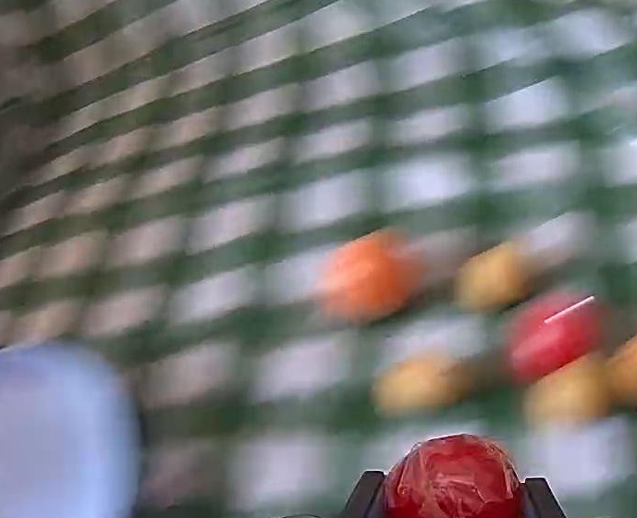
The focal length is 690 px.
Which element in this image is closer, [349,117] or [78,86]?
[349,117]

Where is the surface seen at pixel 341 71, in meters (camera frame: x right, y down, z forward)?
(0.013, -0.133, 0.480)

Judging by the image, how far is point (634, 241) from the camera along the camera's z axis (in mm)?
303

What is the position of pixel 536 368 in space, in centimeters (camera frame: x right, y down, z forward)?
(8.6, 4.3, 26.2)

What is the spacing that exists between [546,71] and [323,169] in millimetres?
152

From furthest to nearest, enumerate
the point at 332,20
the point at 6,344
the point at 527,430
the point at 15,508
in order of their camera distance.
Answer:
the point at 332,20
the point at 6,344
the point at 15,508
the point at 527,430

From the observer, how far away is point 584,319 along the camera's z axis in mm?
260

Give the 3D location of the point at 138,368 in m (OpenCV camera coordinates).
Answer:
(-0.098, 0.056, 0.362)

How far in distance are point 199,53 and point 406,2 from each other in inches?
7.30

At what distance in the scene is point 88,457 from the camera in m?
0.312

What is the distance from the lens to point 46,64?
23.34 inches

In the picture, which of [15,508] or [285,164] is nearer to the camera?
[15,508]

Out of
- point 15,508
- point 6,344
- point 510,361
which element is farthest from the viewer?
point 6,344

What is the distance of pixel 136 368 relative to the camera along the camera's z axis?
1.188ft

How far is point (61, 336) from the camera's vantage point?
1.323ft

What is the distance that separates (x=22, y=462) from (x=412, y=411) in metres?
0.206

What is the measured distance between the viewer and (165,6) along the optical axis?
55.1 centimetres

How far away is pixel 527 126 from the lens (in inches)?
15.13

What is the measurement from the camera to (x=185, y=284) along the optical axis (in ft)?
1.301

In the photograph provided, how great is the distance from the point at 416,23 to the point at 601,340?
27.6 centimetres

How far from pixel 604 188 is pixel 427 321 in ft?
0.386

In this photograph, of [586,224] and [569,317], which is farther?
[586,224]

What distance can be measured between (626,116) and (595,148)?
1.33 inches
